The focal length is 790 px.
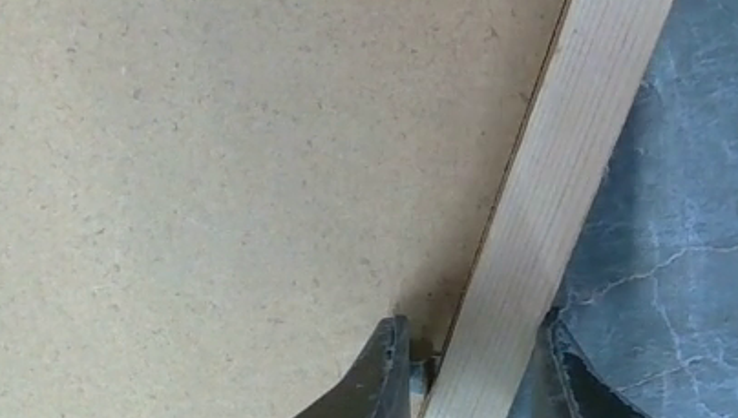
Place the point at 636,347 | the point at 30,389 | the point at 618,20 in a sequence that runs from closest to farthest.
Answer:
the point at 618,20
the point at 636,347
the point at 30,389

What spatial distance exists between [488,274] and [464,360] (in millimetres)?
19

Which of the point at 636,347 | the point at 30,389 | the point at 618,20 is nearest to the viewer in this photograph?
the point at 618,20

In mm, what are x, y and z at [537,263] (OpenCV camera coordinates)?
(32, 10, 146)

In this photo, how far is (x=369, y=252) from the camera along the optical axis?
0.508 ft

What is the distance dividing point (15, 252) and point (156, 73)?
0.048 m

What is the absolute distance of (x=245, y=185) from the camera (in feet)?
0.505

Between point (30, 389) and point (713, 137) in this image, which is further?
point (30, 389)

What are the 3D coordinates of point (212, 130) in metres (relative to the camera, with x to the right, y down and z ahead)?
(-0.028, -0.014, 0.151)

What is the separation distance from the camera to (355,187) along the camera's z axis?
0.495 feet

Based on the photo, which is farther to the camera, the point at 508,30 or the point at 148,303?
the point at 148,303

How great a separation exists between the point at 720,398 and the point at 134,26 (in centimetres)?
13.5

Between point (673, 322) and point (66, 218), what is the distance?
12.1 centimetres

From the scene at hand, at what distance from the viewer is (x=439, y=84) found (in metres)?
0.142

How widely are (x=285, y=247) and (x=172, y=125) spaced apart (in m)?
0.030

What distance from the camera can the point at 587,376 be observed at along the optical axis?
0.106m

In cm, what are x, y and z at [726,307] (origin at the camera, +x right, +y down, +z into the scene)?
(7.2, 2.0, 14.9)

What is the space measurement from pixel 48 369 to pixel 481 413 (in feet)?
0.297

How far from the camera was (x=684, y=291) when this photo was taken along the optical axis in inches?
5.89

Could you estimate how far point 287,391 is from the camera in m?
0.168

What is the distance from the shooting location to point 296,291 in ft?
0.524

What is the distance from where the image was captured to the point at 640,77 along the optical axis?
5.21 inches

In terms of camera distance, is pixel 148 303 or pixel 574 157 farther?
pixel 148 303
